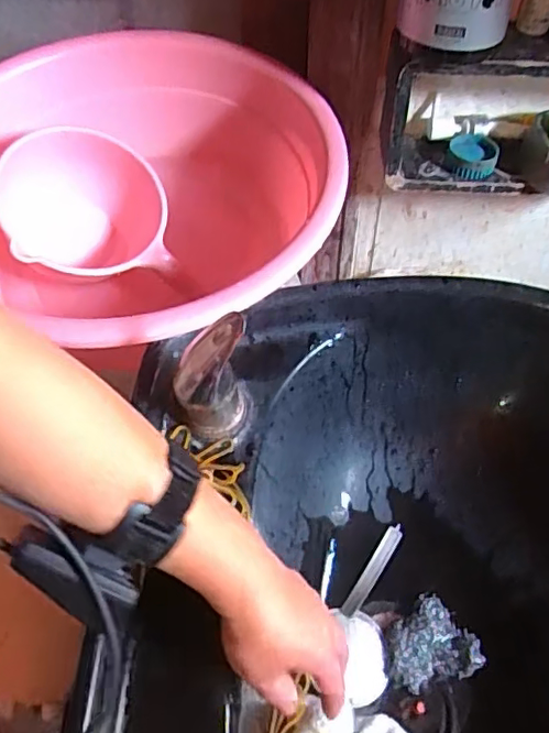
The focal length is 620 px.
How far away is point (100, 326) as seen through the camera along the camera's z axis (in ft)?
1.752

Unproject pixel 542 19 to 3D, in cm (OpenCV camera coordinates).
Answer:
(28.8, -37.2, 62.1)

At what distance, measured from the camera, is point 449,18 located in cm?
54.0

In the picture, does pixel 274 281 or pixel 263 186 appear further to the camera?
pixel 263 186

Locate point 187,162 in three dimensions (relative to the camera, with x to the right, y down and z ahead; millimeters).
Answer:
(-124, -290, 866)

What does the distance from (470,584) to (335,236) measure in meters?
0.525

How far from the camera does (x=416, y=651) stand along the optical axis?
57.1 centimetres

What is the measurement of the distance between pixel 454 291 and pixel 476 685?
353mm

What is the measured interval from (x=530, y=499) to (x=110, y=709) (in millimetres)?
405

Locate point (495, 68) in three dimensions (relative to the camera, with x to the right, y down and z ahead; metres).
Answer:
(0.224, -0.301, 0.595)

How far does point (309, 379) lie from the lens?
584mm

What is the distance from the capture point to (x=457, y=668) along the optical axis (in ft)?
1.872

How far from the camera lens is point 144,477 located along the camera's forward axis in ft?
1.085

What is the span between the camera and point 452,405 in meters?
0.632

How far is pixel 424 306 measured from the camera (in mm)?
580

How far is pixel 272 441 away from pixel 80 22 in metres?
0.609

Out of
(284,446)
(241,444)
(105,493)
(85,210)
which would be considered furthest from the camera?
(85,210)

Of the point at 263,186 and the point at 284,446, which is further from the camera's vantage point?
the point at 263,186

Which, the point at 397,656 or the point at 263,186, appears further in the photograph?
the point at 263,186

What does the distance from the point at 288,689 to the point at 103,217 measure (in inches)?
23.39

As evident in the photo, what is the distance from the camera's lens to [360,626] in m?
0.584

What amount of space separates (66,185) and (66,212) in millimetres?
38

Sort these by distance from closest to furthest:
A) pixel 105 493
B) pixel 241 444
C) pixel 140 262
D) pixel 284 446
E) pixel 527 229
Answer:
pixel 105 493 → pixel 241 444 → pixel 284 446 → pixel 140 262 → pixel 527 229
